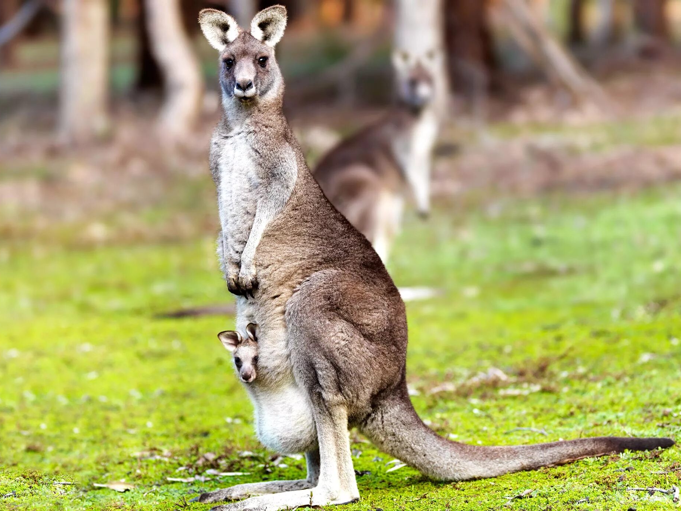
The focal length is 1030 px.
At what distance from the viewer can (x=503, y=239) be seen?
1173cm

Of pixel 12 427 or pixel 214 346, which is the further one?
pixel 214 346

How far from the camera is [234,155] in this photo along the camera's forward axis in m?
4.76

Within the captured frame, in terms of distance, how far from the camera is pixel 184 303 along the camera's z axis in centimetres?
1023

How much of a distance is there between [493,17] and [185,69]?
15.1 meters

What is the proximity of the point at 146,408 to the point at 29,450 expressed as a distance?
1132mm

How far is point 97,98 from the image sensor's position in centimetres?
1709

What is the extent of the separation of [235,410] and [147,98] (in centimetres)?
1646

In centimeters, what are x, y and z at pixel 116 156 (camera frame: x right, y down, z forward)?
(-346, -152, 1587)

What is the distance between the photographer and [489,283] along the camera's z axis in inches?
408

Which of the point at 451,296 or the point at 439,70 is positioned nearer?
the point at 451,296

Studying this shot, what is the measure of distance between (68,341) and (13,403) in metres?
1.77

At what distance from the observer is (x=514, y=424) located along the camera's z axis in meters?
5.58

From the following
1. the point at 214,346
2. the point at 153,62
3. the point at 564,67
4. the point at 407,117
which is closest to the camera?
the point at 214,346

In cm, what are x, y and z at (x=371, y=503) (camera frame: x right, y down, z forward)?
(13, 103, 430)

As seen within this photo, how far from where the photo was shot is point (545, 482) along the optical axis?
14.3ft

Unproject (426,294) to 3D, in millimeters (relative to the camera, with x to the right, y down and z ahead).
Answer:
(826, 373, 9833)

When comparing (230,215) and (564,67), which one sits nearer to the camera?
(230,215)

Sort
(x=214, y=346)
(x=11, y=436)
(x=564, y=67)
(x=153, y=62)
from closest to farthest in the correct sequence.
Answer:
(x=11, y=436) → (x=214, y=346) → (x=564, y=67) → (x=153, y=62)

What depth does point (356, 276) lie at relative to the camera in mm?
4566

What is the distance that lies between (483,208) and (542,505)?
9.59 metres

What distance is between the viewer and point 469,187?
14.6 m

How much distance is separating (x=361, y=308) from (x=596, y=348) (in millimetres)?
3100
